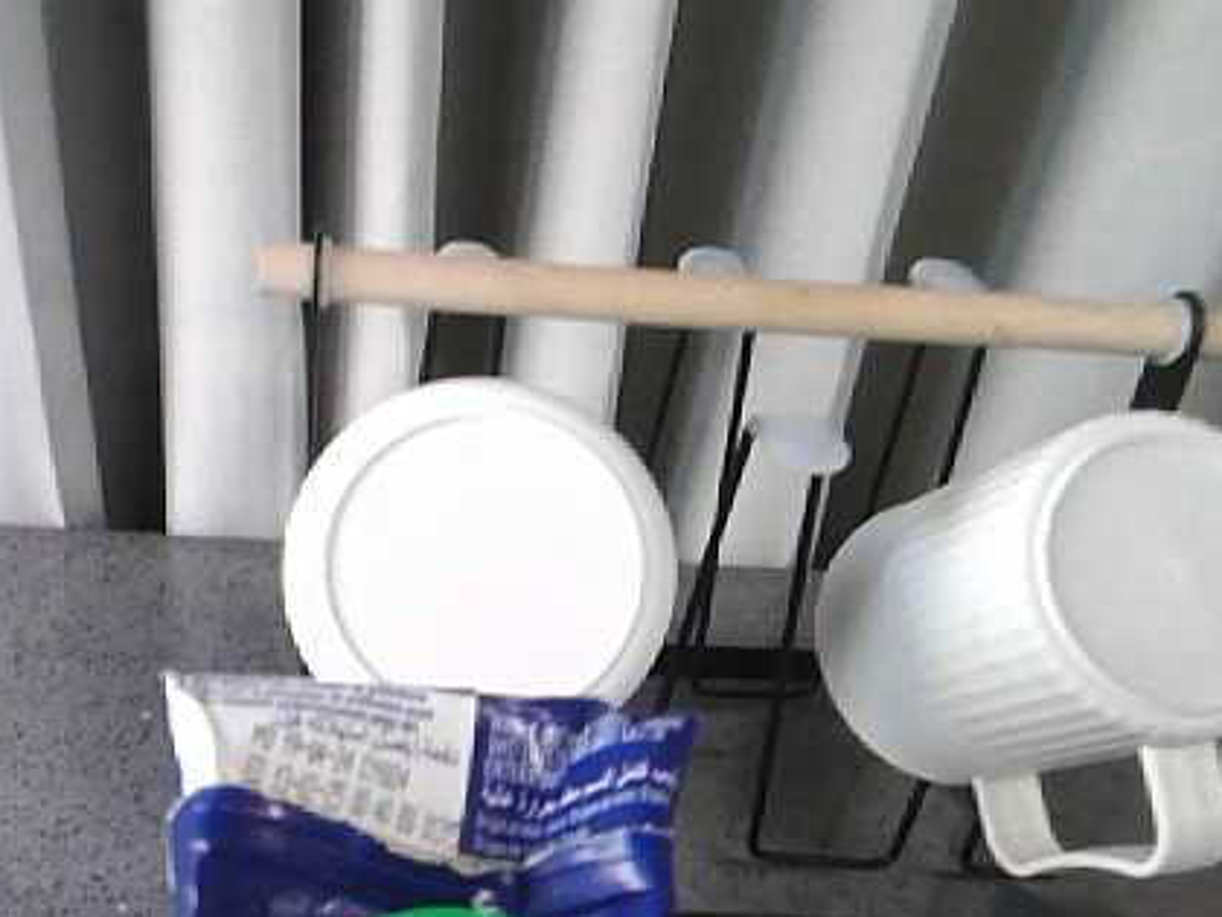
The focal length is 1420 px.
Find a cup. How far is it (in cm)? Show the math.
Position in the image: (1101, 598)
Edge pixels: (1002, 466), (1183, 870)
Apparent span = √((1183 - 1002)² + (870 - 466)²) = 443 px
Actual span ≈ 9.8 cm
Depth = focal length × actual span / apparent span = 1420 × 9.8 / 443 = 31.4 cm
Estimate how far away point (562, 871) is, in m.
0.165
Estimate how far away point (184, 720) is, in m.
0.169
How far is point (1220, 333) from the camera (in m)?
0.367
